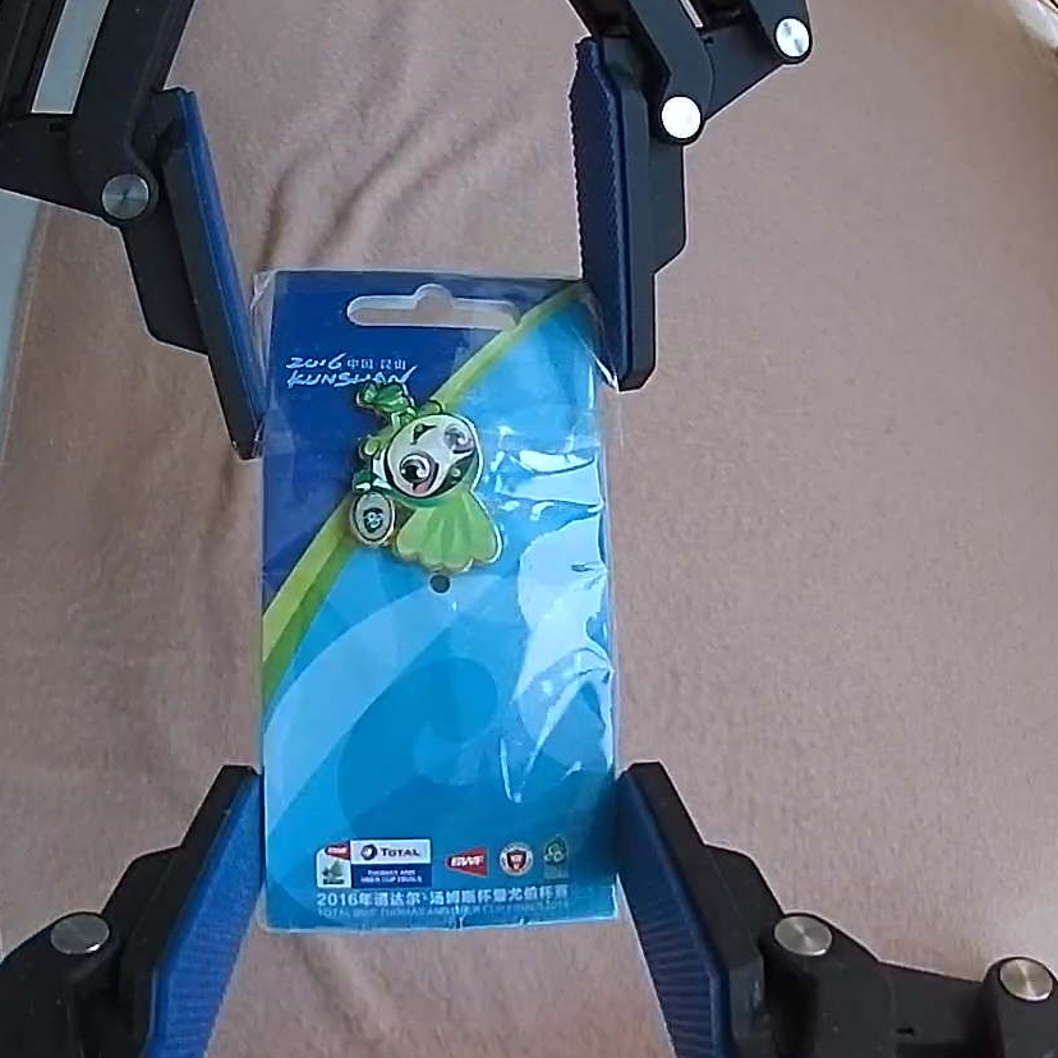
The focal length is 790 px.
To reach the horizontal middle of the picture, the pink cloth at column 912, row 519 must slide left.
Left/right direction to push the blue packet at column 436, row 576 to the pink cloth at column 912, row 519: right.
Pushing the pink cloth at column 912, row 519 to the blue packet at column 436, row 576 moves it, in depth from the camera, closer
